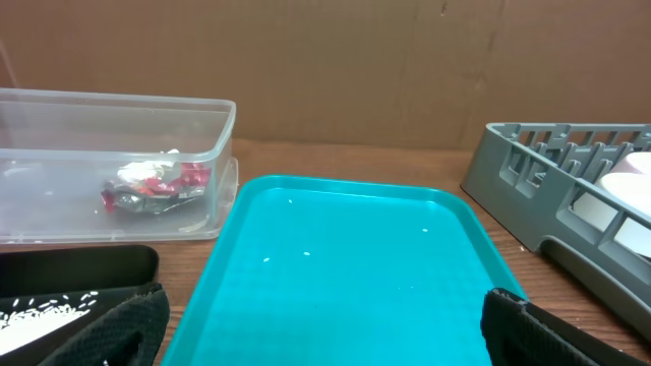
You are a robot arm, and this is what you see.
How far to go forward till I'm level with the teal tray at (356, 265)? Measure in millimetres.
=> Around 200 mm forward.
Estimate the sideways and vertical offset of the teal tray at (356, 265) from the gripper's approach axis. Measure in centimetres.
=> Go 3.1 cm right and 15.5 cm down.
